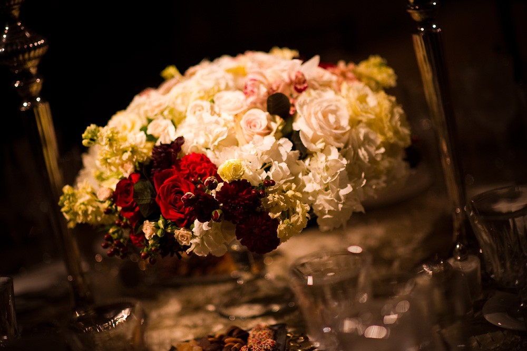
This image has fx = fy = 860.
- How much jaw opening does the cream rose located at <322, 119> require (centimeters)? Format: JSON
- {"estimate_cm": 6.5}
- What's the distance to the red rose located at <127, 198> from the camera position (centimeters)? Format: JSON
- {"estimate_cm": 98.0}
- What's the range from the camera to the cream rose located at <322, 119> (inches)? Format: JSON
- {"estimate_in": 38.1}
